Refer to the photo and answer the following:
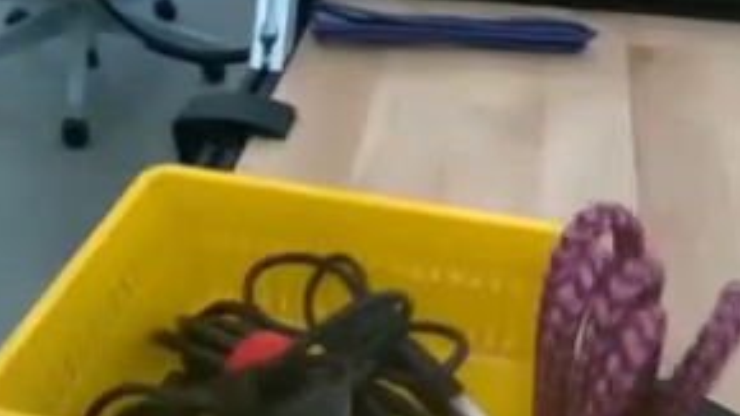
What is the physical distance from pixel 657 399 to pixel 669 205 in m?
0.32

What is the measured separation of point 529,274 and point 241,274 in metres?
0.10

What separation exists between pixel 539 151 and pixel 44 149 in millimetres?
1751

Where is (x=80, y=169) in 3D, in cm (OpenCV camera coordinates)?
(-64.0, -8.2, 189.7)

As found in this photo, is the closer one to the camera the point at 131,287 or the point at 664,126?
the point at 131,287

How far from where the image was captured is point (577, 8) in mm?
551

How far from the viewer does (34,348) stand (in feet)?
0.76

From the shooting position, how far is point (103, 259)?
0.26m

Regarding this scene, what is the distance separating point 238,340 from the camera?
9.79 inches

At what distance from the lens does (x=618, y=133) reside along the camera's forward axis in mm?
436

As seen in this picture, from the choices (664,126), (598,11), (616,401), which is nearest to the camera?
(616,401)

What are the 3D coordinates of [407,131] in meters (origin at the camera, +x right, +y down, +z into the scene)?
(0.021, -0.040, 0.443)

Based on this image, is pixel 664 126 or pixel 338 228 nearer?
pixel 338 228

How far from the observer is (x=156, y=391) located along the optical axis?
0.749 ft

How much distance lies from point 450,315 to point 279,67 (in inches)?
9.97

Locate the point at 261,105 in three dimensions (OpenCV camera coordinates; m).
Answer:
(-0.057, -0.054, 0.452)

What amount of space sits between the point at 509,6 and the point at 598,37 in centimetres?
6.6

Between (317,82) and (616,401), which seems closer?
(616,401)

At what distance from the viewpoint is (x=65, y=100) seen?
7.001ft

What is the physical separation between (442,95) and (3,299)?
1336 millimetres

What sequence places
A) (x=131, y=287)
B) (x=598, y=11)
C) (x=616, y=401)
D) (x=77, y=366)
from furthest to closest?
(x=598, y=11) → (x=131, y=287) → (x=77, y=366) → (x=616, y=401)

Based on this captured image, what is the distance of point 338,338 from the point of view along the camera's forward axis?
0.762 feet

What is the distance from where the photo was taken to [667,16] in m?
0.54
